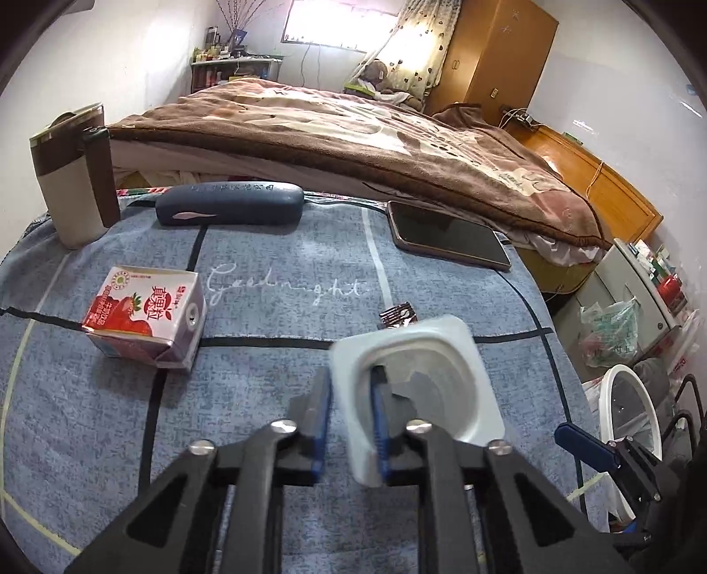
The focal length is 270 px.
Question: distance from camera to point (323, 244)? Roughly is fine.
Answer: 23 cm

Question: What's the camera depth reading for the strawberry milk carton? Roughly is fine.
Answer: 12 cm

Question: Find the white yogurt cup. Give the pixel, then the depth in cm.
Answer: (424, 375), 12 cm

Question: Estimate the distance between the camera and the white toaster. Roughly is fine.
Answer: not in the image

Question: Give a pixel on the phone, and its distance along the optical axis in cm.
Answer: (451, 236), 28 cm

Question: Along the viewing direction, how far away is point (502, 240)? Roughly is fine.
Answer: 34 cm

